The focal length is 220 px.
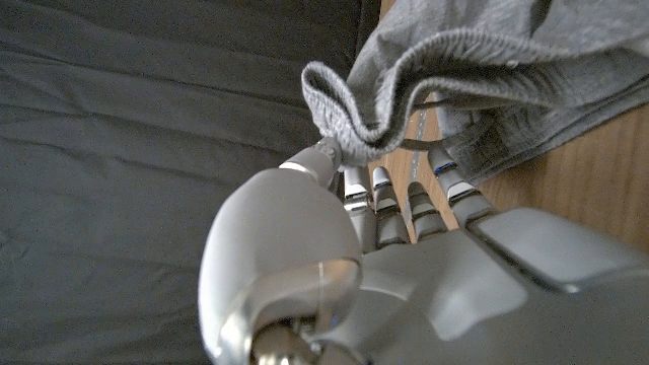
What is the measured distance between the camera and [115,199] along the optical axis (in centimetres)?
48.6

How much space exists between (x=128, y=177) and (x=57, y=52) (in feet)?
0.836

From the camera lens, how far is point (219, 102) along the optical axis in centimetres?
50.0

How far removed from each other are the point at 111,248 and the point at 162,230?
0.360ft

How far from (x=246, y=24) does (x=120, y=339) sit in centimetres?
71.1

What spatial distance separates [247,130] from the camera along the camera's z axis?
514mm

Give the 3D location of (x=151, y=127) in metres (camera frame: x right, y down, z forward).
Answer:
(-0.374, -0.131, 0.484)

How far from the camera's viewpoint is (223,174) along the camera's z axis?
51.6 cm

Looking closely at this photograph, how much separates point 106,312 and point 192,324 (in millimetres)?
179

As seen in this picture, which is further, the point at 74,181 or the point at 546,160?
the point at 74,181

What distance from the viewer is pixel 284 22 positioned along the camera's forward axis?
1.650 ft

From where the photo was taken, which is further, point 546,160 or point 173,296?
point 173,296

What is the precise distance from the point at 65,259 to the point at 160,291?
19.7 cm

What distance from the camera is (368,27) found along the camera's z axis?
529 millimetres

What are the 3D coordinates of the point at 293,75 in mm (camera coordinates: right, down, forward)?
(-72, -248, 517)

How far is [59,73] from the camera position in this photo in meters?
0.451

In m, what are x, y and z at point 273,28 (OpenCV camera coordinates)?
(-0.115, -0.337, 0.501)

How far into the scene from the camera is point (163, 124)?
488 millimetres

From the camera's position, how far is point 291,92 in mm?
520

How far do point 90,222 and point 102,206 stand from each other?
0.134 feet
